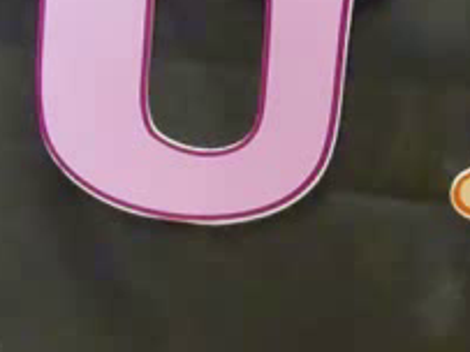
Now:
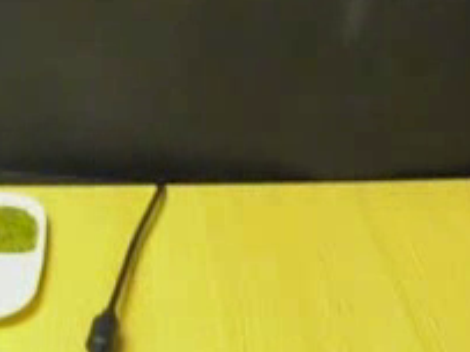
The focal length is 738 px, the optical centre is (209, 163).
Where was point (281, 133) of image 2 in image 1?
out of view
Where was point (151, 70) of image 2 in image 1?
out of view
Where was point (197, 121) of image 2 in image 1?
out of view
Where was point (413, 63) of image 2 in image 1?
out of view
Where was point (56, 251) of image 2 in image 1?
out of view
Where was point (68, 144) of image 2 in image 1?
out of view
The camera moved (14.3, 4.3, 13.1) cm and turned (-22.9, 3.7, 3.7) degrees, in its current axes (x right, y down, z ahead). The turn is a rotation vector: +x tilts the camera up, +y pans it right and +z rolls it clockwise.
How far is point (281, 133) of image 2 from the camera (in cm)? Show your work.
In image 1: out of view, so can't triangulate
Depth by eye ~ 64.8 cm
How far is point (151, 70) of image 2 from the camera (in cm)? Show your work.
In image 1: out of view, so can't triangulate
Depth by eye ~ 60.8 cm
